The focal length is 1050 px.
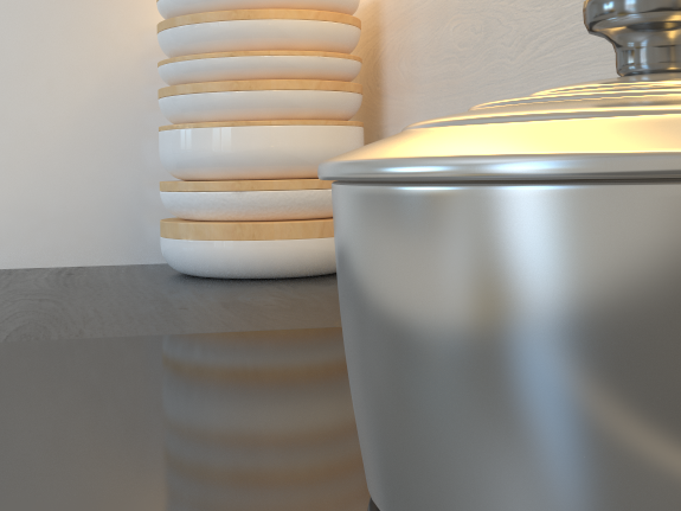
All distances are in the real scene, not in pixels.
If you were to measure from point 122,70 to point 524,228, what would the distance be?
4.08 ft

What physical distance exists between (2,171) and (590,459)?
1265mm

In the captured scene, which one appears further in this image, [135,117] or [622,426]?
[135,117]

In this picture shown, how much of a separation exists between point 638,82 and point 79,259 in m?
1.21

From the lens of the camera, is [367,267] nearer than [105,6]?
Yes

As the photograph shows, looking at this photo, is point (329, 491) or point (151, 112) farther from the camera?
point (151, 112)

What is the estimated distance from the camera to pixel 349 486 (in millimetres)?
438

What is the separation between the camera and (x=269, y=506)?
412mm

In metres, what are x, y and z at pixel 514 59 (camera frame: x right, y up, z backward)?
(0.16, 0.18, -0.94)

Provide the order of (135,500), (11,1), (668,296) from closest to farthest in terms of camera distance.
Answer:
(668,296), (135,500), (11,1)

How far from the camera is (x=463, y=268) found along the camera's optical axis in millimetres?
324

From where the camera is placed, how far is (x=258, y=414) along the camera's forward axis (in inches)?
22.1

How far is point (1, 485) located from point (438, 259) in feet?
0.73

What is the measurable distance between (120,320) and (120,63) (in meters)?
0.64

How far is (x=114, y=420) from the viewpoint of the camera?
21.6 inches

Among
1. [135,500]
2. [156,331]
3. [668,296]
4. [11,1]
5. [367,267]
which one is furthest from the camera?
[11,1]

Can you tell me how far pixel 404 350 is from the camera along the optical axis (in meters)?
0.35

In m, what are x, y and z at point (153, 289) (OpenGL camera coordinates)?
(-0.21, -0.04, -1.17)

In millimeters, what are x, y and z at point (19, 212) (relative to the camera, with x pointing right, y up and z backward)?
(-451, 58, -1450)

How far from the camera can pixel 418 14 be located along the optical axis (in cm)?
119

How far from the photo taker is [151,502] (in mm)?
416

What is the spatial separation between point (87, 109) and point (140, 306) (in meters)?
0.53

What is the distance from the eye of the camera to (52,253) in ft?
4.81
